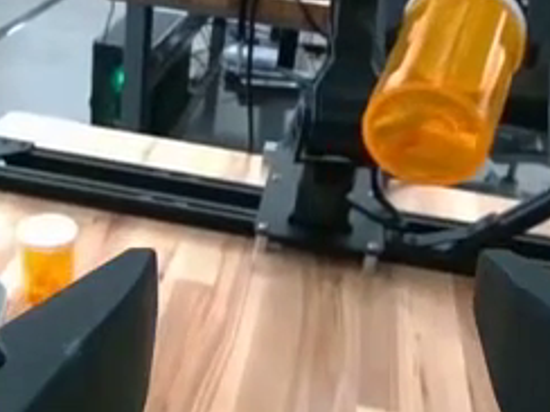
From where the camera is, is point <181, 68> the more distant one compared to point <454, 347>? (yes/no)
Yes
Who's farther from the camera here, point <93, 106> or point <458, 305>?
Point <93, 106>
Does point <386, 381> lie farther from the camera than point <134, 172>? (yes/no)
No
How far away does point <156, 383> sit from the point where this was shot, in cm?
54.7 cm
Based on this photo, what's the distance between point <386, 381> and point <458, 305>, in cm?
13.6 cm
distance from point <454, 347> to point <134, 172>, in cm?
37.4 cm
